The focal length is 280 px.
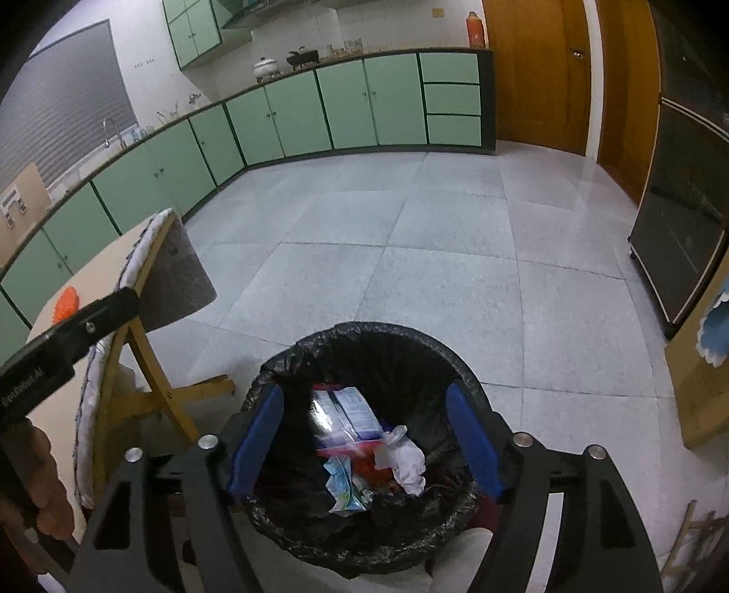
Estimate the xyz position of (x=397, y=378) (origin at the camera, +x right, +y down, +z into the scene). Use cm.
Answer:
(5.3, 11.2, 45.0)

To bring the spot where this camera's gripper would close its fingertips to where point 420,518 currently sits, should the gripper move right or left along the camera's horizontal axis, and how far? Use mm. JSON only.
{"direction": "right", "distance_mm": 72}

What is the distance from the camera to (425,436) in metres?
0.450

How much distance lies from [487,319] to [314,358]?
1.791 feet

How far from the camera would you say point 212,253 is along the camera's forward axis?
128.5 cm

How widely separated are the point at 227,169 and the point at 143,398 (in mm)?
2329

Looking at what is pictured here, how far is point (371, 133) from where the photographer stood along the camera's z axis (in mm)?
1729

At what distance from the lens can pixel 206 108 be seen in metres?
1.580

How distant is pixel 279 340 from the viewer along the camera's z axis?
0.822 meters

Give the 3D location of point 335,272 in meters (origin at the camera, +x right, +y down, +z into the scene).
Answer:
(-0.105, -0.135, 0.989)

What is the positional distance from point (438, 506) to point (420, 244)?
2.879 feet

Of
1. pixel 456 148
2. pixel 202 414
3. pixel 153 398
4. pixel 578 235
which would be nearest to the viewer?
pixel 153 398

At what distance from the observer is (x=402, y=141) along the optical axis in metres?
1.709

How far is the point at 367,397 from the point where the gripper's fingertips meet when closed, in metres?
0.373

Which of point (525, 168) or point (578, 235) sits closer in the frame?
point (578, 235)

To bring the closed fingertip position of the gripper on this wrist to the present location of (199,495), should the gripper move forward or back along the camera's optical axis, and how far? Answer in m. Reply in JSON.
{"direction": "back", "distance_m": 0.075}

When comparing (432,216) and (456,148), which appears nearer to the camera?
(432,216)

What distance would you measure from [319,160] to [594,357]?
6.979ft

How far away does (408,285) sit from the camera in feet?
2.897

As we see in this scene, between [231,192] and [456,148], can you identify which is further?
[231,192]

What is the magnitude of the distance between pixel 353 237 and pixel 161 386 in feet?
2.975

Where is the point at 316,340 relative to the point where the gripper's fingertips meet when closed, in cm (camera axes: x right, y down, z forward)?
(-7.2, 0.9, 27.9)

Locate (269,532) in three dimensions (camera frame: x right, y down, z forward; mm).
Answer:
(-110, 254, 233)

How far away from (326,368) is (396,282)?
540mm

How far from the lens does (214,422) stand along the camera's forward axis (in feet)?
2.173

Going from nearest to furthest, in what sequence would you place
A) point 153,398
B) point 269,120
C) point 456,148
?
point 153,398, point 456,148, point 269,120

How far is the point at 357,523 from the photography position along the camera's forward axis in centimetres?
33.7
